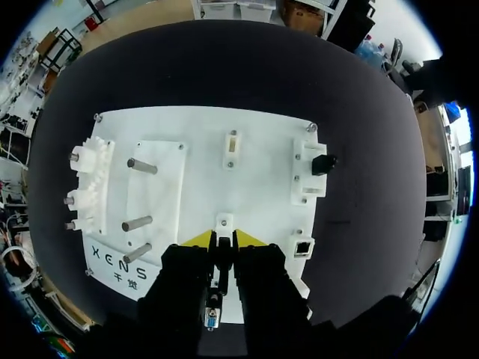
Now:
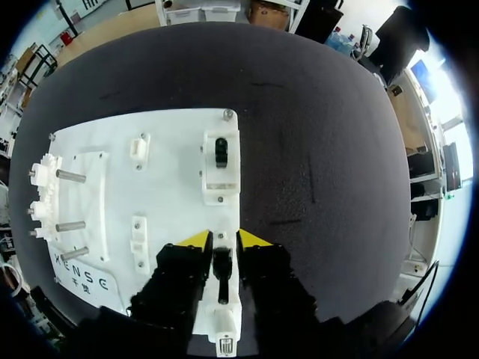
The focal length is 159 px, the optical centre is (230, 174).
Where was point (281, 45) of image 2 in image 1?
[338, 62]
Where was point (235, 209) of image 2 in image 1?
[312, 209]
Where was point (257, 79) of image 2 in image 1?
[326, 95]
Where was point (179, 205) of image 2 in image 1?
[268, 204]
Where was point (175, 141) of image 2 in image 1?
[267, 144]
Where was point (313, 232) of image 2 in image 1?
[357, 233]
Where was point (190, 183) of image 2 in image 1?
[280, 185]
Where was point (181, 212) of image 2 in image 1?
[270, 210]
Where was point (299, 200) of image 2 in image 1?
[352, 205]
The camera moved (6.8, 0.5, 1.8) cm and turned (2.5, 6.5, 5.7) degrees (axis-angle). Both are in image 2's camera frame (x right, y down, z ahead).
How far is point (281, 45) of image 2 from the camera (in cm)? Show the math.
In image 1: (338, 62)
Lens distortion: too large to triangulate
Depth ≈ 19.1 cm
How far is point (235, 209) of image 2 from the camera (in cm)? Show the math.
In image 1: (312, 209)
Lens distortion: too large to triangulate
Depth ≈ 13.6 cm
